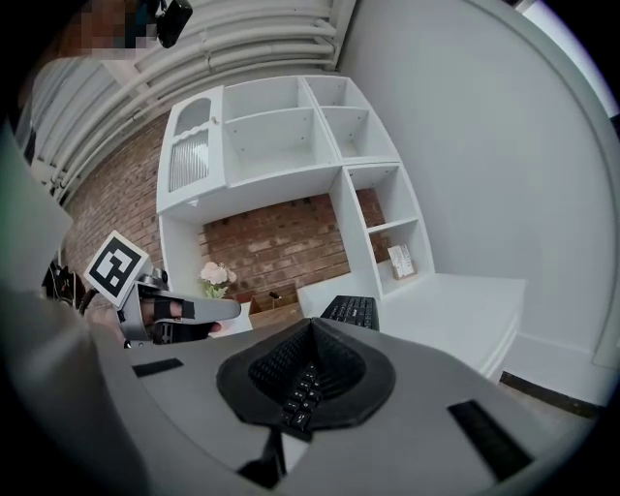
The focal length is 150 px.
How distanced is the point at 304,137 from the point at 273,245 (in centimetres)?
61.8

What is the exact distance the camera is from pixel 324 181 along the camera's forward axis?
0.609m

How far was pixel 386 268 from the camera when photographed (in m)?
0.704

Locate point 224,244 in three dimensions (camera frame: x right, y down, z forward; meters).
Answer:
(-0.476, -0.007, 0.725)

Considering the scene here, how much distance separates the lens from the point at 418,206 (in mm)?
543

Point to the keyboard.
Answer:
[351,311]

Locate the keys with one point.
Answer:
(295, 398)

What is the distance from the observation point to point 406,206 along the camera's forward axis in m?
0.585

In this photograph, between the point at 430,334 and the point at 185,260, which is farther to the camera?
the point at 185,260

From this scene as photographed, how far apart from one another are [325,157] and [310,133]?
223 millimetres

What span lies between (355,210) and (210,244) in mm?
752

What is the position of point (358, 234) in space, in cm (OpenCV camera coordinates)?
(17.6, -4.1, 53.7)

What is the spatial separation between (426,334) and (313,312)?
0.403 meters

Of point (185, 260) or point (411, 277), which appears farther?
point (411, 277)

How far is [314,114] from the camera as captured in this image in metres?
0.533

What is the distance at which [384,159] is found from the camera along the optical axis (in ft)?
1.775

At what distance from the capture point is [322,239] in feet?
2.621

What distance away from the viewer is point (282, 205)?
783 mm

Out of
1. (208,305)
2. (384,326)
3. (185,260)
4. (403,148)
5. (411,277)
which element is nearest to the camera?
(208,305)
